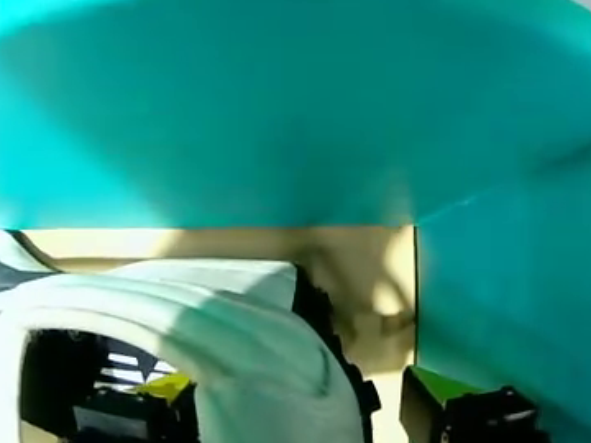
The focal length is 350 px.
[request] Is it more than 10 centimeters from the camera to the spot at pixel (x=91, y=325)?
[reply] No
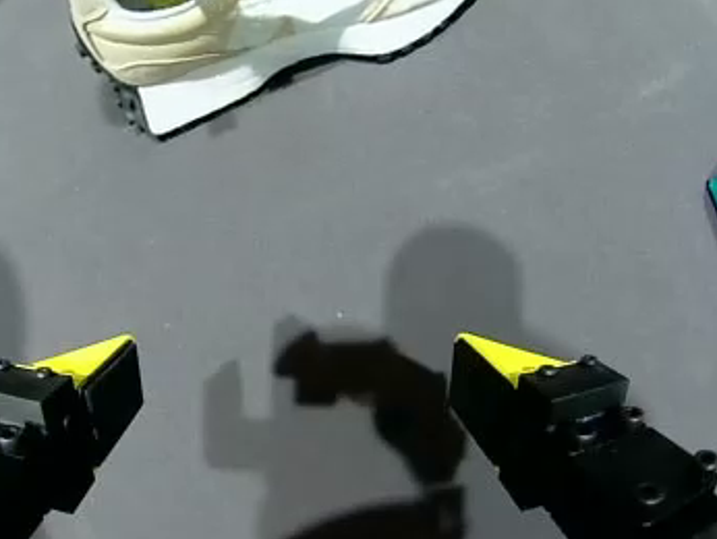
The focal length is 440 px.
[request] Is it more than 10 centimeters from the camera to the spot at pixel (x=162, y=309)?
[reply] Yes
